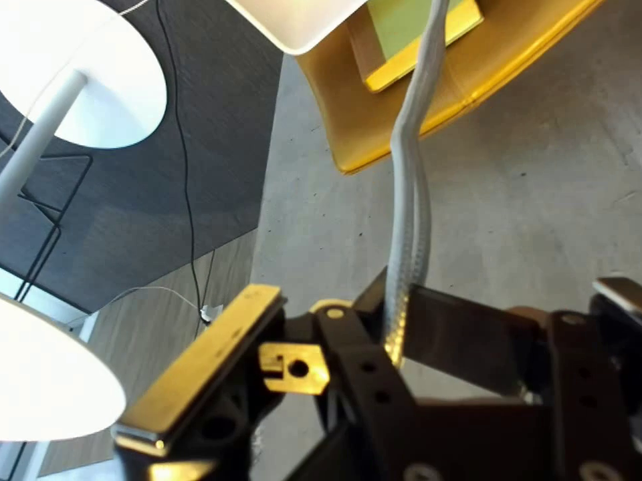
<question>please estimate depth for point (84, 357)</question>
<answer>About 858 millimetres from the camera.</answer>
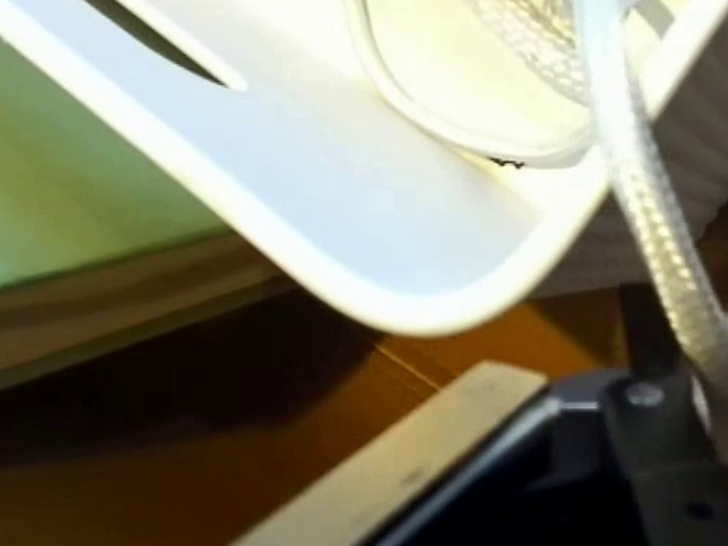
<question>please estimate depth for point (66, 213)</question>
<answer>About 221 millimetres from the camera.</answer>
